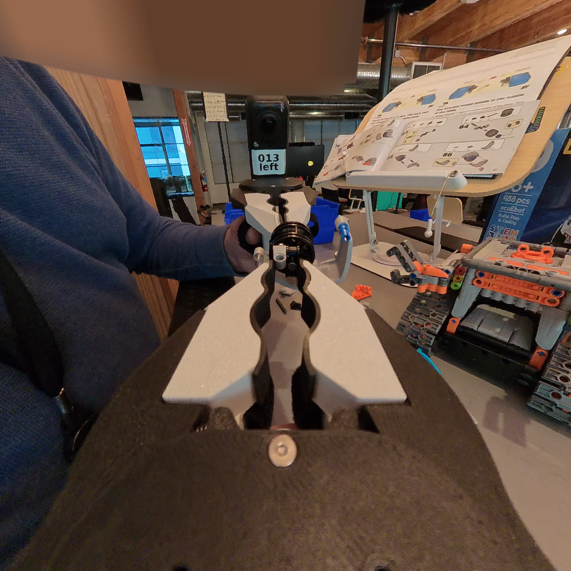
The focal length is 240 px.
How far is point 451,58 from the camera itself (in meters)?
4.848

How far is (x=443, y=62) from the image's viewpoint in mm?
4630

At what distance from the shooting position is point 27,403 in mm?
141

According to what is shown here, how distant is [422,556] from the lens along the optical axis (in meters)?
0.038

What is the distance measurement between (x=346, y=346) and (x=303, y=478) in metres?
0.040

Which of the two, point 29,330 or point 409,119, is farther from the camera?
point 409,119

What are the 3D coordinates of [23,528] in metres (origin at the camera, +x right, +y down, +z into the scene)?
(-0.158, 0.146, 0.144)

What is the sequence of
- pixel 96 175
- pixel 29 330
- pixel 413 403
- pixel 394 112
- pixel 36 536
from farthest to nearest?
pixel 394 112 > pixel 96 175 > pixel 29 330 > pixel 413 403 > pixel 36 536

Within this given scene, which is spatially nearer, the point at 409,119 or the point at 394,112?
the point at 409,119

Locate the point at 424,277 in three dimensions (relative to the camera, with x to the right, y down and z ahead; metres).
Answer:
(0.140, -0.009, 0.240)

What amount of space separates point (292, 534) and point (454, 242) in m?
0.729

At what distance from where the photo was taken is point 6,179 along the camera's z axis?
0.154 metres

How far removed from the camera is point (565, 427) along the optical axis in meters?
0.195

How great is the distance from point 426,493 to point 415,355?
0.128 ft

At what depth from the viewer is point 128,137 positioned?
2.135 ft

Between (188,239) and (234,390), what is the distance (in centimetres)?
36.0

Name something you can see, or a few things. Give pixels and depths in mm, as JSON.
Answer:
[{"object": "open instruction book", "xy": [432, 139], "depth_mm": 406}, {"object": "light grey connector", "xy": [279, 255], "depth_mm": 146}, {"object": "black wheel", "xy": [292, 231], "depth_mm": 154}, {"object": "blue pin", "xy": [343, 230], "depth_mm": 148}]

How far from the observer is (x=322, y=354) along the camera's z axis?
7.5cm
